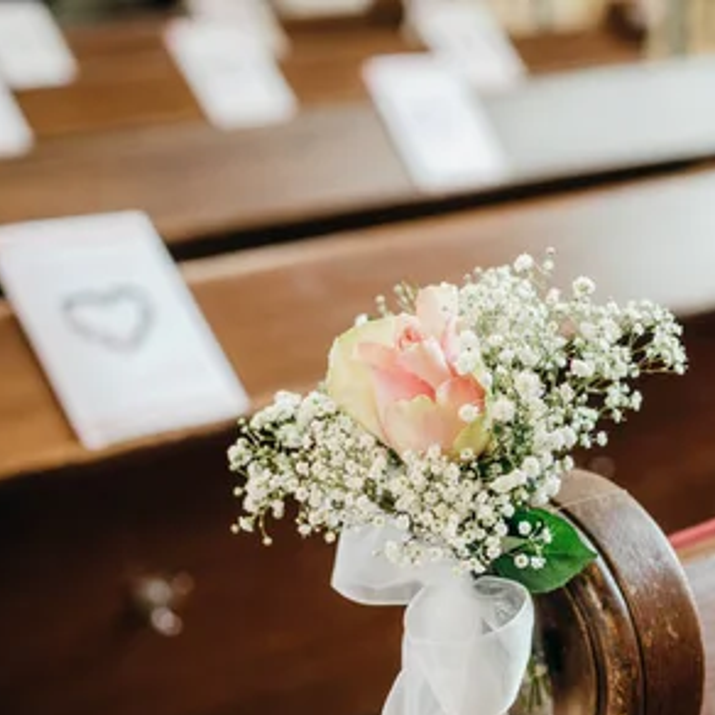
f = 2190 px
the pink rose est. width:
69mm
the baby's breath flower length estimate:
199mm
